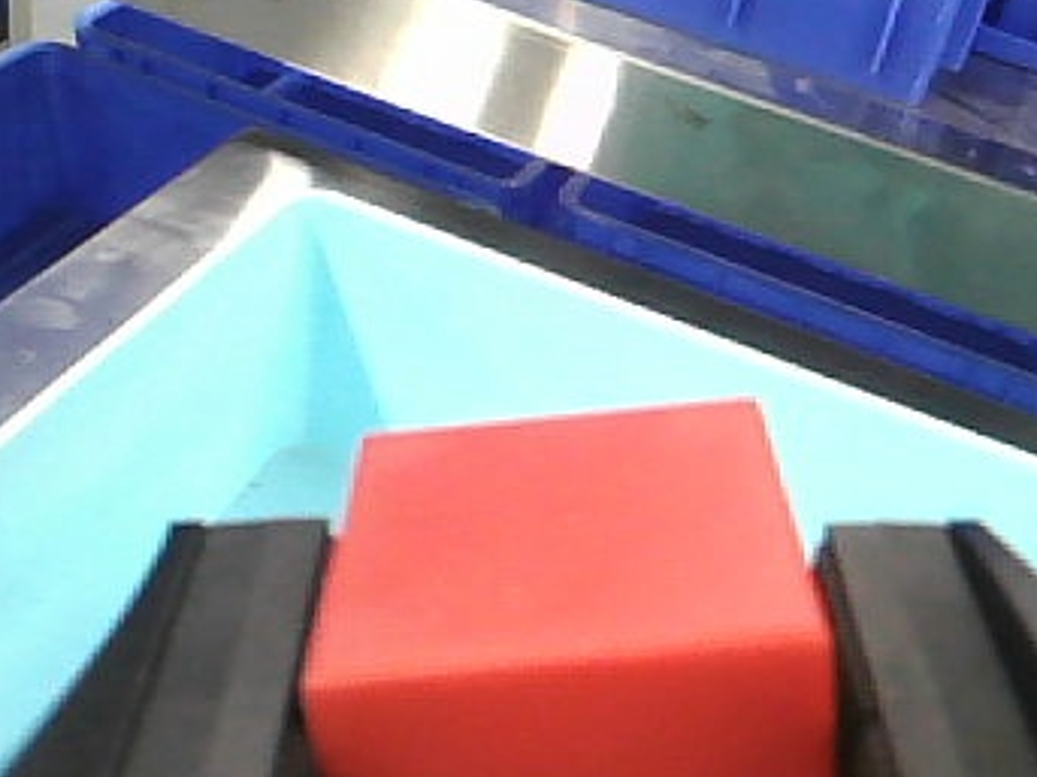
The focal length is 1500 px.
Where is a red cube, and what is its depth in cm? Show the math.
Location: (572, 690)
Edges: (307, 711), (833, 696)
Size in pixels = √((833 - 307)² + (711 - 696)²) = 526 px
Actual size ≈ 3.3 cm
Distance from the camera = focal length · actual size / size in pixels = 1500 · 3.3 / 526 = 9.4 cm
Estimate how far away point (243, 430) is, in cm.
49.0
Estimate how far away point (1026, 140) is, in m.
0.629
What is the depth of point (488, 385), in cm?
48.3
